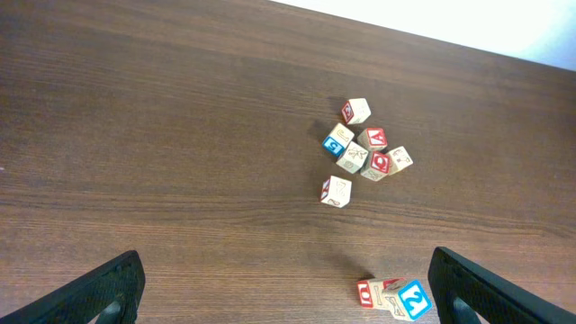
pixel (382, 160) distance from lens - 425mm.
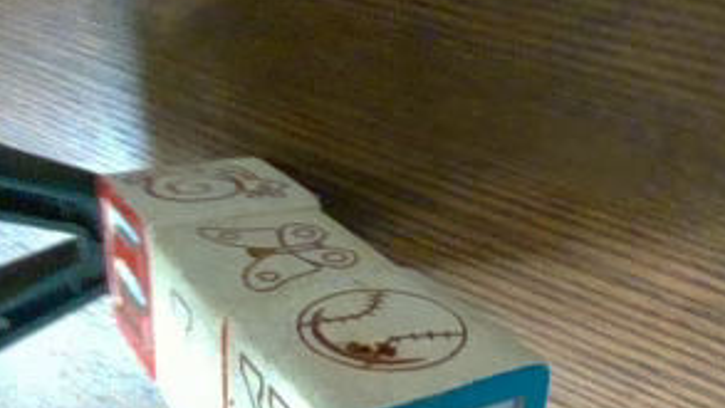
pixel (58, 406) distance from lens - 253mm.
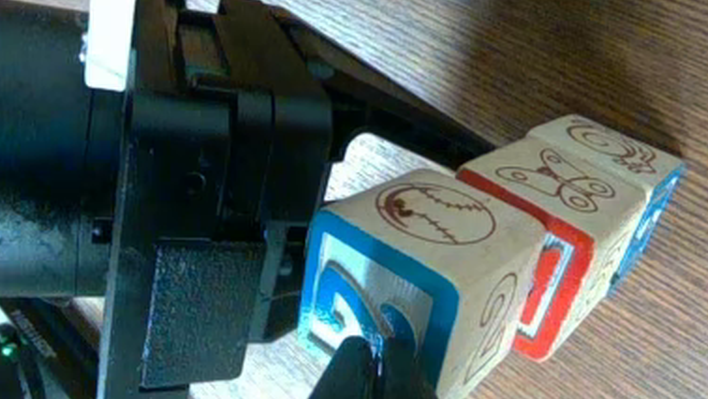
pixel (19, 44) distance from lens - 104mm.
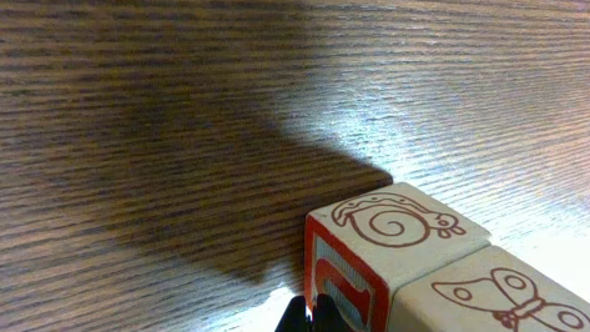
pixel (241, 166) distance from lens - 85mm.
